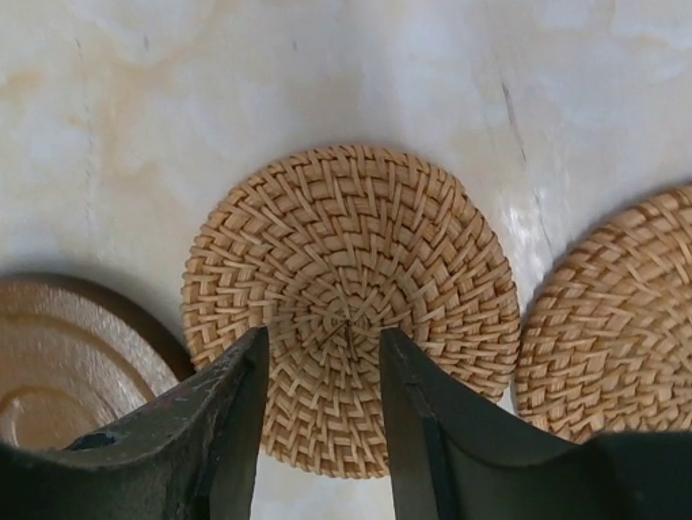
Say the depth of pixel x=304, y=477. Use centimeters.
About 16.9 cm.

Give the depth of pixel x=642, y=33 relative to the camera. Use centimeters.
About 13.4 cm.

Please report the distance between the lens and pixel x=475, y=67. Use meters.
About 0.140 m.

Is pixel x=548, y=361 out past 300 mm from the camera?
No.

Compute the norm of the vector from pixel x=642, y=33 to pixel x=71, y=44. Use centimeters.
About 15.2 cm.

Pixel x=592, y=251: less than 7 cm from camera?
No.

